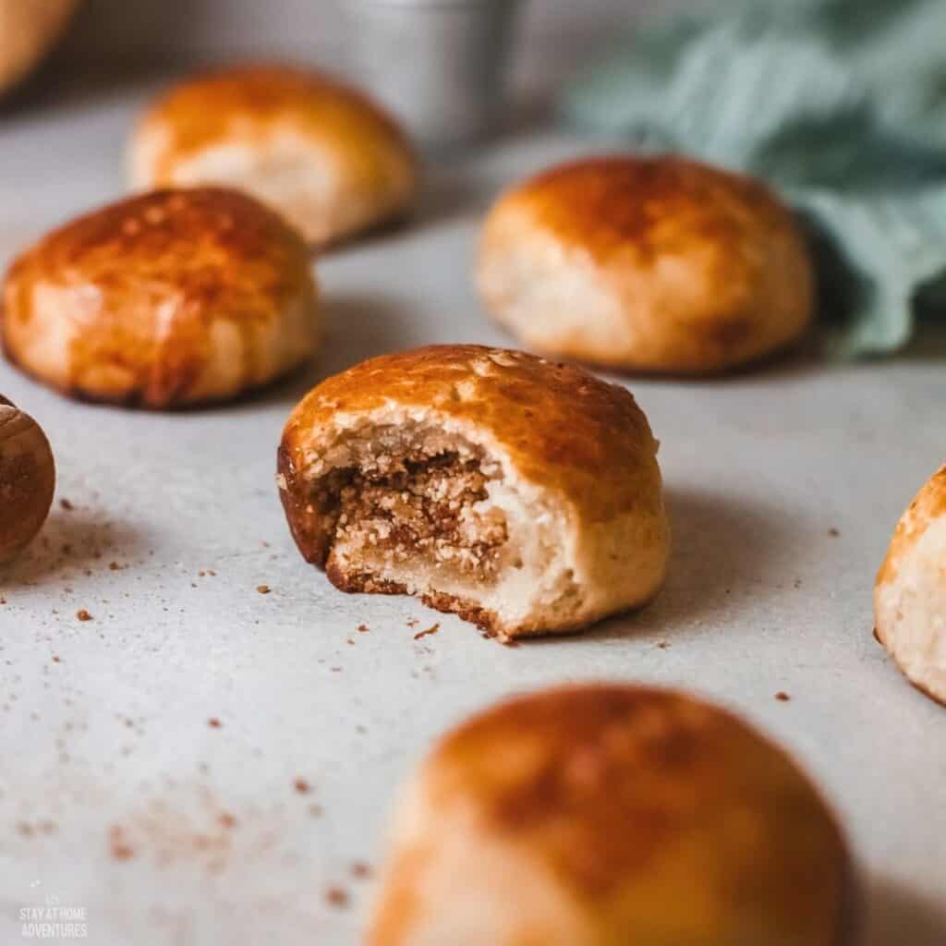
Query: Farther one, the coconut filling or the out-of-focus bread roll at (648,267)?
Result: The out-of-focus bread roll.
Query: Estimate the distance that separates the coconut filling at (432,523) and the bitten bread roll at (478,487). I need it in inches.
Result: About 0.4 inches.
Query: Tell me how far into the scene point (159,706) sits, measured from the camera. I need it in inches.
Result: About 12.2 inches.
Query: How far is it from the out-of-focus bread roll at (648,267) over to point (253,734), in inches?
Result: About 5.8 inches.
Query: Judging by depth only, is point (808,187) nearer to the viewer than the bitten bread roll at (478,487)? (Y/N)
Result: N.
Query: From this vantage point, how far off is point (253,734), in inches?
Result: About 12.0 inches.
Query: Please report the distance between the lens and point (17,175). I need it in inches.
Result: About 20.6 inches.
